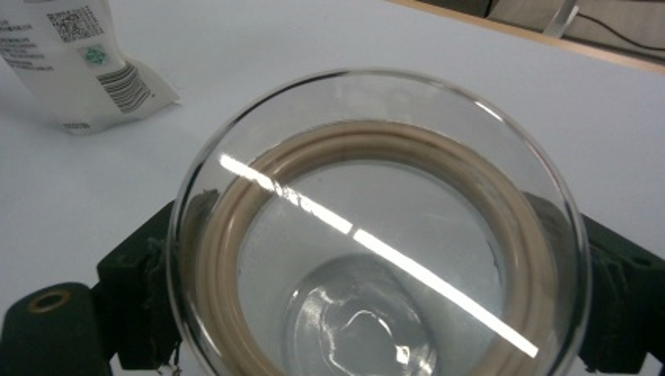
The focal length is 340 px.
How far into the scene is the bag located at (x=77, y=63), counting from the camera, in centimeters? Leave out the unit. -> 19.6
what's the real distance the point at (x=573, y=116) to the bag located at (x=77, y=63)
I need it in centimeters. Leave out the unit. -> 30.6
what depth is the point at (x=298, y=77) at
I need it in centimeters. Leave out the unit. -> 26.2
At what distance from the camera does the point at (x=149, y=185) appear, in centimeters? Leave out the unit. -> 20.9
